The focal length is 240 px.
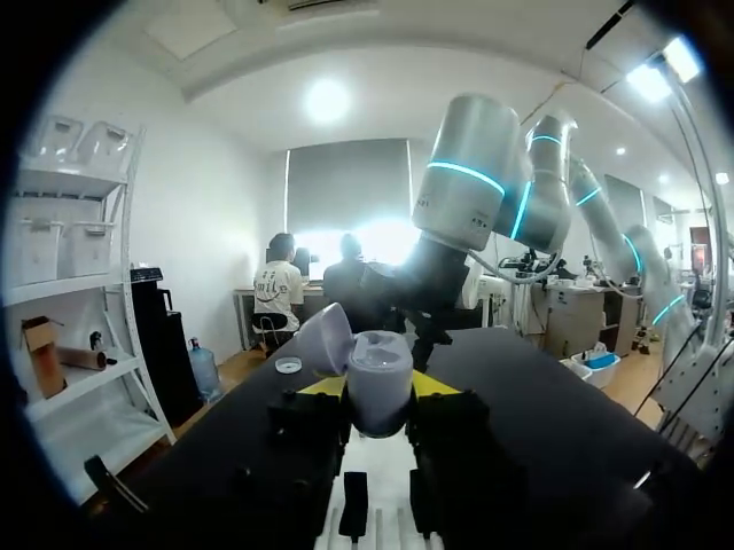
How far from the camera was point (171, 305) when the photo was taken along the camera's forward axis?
118.3cm

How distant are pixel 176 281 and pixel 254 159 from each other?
1.797 meters

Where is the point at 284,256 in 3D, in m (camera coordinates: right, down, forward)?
(-0.743, -0.194, 1.824)

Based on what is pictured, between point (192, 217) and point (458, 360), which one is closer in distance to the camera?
point (458, 360)

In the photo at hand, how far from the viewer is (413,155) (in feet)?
8.744

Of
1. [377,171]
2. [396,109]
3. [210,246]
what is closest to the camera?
[210,246]

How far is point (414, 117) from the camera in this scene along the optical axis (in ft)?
7.100

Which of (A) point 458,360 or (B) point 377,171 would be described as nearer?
(A) point 458,360

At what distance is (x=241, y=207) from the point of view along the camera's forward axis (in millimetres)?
2316

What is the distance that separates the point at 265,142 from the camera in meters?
2.424

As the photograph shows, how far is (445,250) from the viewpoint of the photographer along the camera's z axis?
24.9cm

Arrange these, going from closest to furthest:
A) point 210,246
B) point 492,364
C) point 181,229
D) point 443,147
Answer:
point 443,147, point 492,364, point 181,229, point 210,246

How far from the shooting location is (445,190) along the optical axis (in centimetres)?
22.6

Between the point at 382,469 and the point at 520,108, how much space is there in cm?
285.5

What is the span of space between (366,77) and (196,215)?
190.9cm

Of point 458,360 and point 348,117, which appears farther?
point 348,117

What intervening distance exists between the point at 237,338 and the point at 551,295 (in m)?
3.056

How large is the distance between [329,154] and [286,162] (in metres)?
0.622

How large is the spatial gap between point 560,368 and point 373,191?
8.863 ft

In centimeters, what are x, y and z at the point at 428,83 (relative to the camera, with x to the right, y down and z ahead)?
(43.9, -172.9, 155.5)

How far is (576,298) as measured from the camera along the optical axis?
1.332 m

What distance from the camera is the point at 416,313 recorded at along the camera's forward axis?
260mm

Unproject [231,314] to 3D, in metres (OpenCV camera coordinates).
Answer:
(-1.517, 0.353, 2.147)
